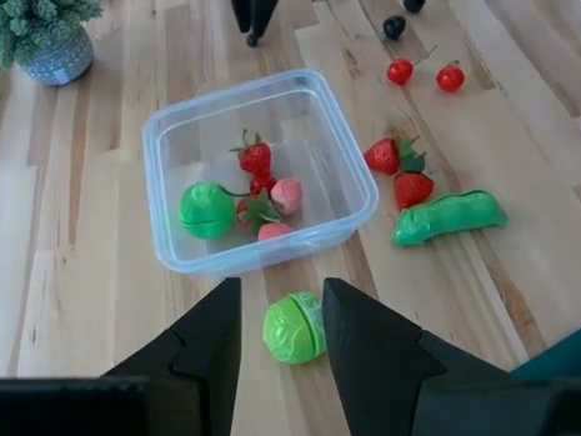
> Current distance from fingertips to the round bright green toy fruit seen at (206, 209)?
10 in from the fingertips.
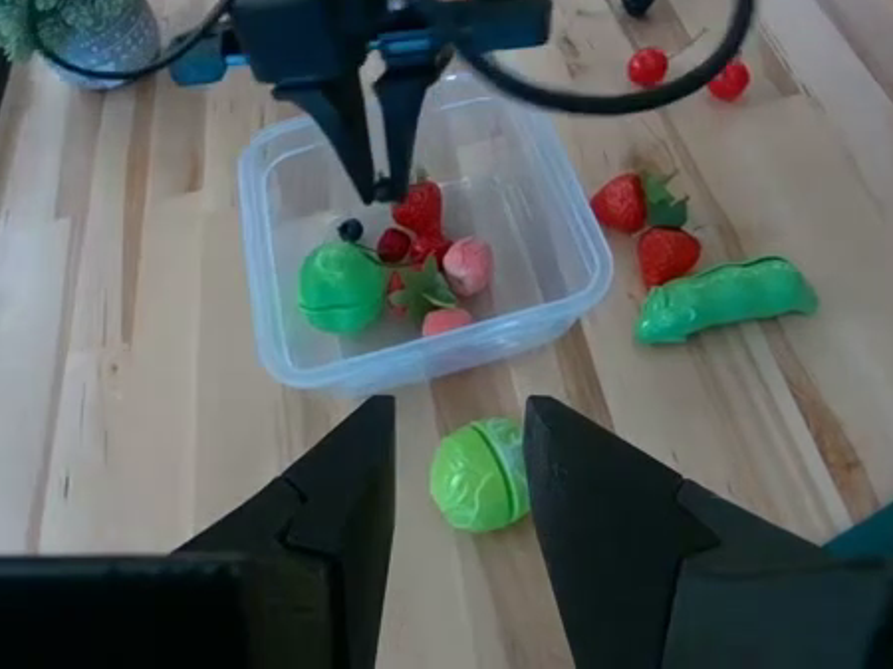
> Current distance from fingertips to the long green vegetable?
10 in from the fingertips.
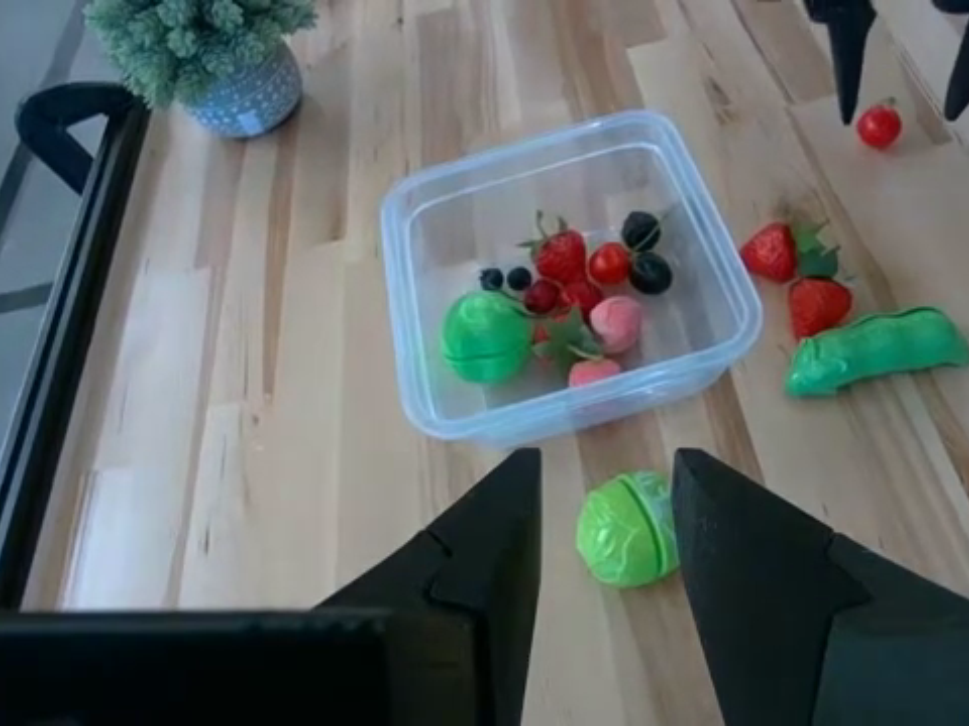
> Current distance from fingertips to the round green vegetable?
7 in from the fingertips.
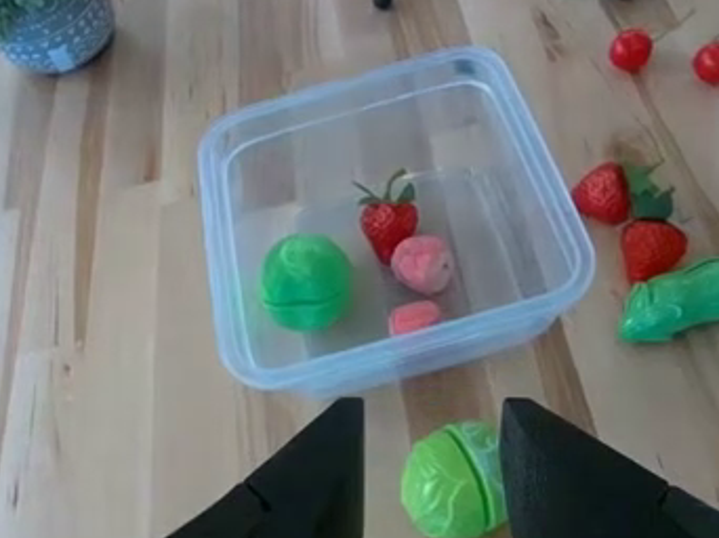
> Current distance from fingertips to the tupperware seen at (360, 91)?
12 in from the fingertips.
